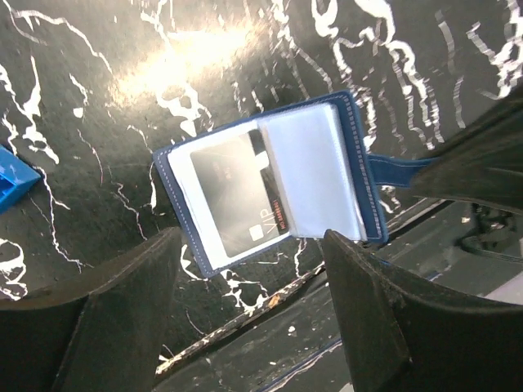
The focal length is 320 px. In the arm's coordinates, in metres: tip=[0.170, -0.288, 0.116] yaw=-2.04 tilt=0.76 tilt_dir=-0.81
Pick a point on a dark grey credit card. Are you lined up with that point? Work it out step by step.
Dark grey credit card: pixel (234, 175)
Where the gripper would land if lowered vertically: (213, 202)
Gap right in the image ≈ 0.016 m
Gap up in the image ≈ 0.020 m
Image right, in the arm's axes = (cos(yaw), sin(yaw)) = (cos(-2.04), sin(-2.04)) = (-0.452, -0.892)
Image up, in the arm's axes = (-sin(yaw), cos(yaw)) = (0.892, -0.452)
Move = gap right × image right + gap up × image up = 0.016 × (-0.452, -0.892) + 0.020 × (0.892, -0.452) = (0.011, -0.023) m
New position = tip + move = (0.170, -0.288) + (0.011, -0.023) = (0.181, -0.311) m
Length of the move = √(0.011² + (-0.023)²) = 0.025 m
Lined up (within 0.02 m)? 0.025 ≥ 0.02, so no
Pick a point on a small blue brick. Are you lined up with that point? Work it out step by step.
Small blue brick: pixel (19, 177)
Where the gripper would land if lowered vertically: (213, 202)
Gap right in the image ≈ -0.114 m
Gap up in the image ≈ 0.023 m
Image right, in the arm's axes = (cos(yaw), sin(yaw)) = (cos(-2.04), sin(-2.04)) = (-0.452, -0.892)
Image up, in the arm's axes = (-sin(yaw), cos(yaw)) = (0.892, -0.452)
Move = gap right × image right + gap up × image up = -0.114 × (-0.452, -0.892) + 0.023 × (0.892, -0.452) = (0.072, 0.091) m
New position = tip + move = (0.170, -0.288) + (0.072, 0.091) = (0.242, -0.197) m
Length of the move = √(0.072² + 0.091²) = 0.116 m
Lined up (within 0.02 m)? 0.116 ≥ 0.02, so no
